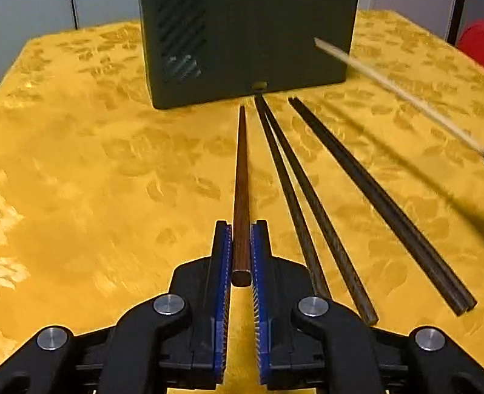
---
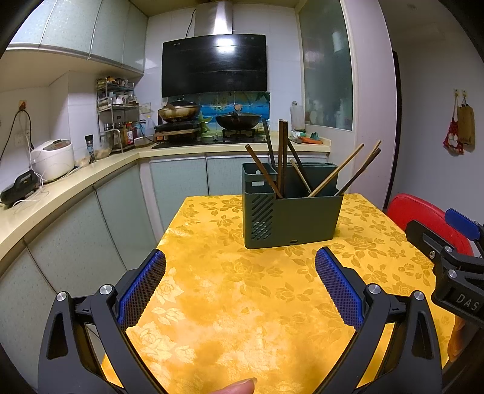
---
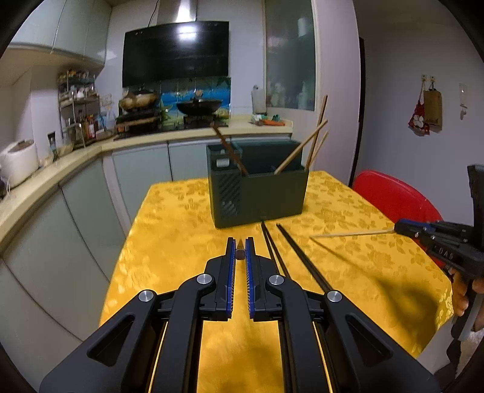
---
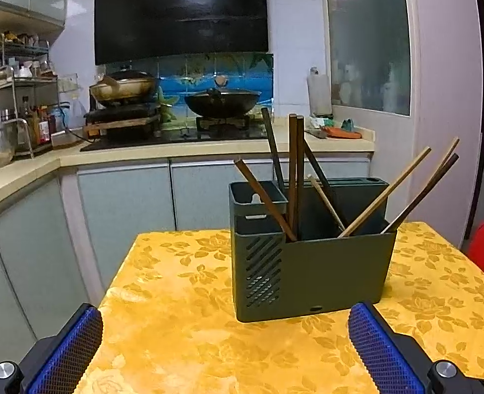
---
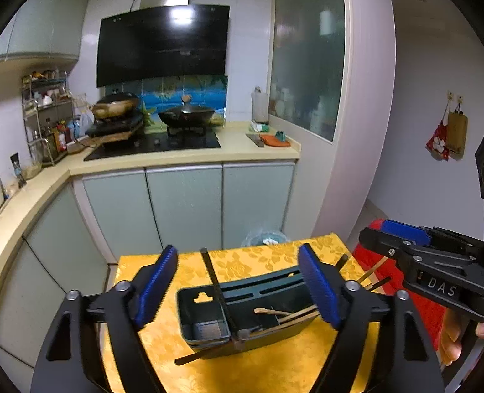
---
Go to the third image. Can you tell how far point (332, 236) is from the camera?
13.9 inches.
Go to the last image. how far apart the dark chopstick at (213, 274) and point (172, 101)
49.8 inches.
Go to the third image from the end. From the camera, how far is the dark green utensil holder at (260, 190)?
14.3 inches.
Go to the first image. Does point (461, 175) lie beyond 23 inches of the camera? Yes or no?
No.
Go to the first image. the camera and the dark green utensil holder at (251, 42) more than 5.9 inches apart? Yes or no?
Yes.
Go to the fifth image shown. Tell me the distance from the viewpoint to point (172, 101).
44.2 inches.
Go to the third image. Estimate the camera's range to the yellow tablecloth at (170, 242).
13.5 inches.
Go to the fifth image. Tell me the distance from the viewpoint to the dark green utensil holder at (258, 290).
9.2 inches.
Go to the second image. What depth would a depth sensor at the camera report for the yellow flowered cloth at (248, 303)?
10.1 inches.
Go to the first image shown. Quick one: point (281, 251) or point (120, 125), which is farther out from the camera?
Point (120, 125).
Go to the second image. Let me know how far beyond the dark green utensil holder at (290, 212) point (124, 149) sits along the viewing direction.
29.6 inches.
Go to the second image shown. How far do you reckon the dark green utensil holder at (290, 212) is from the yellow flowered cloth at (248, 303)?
7.3 inches.
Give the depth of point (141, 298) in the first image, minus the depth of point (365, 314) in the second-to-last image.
4.0 inches.
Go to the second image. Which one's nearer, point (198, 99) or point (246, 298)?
Point (246, 298).
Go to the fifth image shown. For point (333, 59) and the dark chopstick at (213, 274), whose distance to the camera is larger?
Point (333, 59).
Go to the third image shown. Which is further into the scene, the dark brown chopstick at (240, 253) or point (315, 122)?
Point (315, 122).
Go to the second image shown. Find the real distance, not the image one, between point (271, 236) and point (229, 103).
53.2 inches.
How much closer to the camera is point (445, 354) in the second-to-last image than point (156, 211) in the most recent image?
25.0 inches.
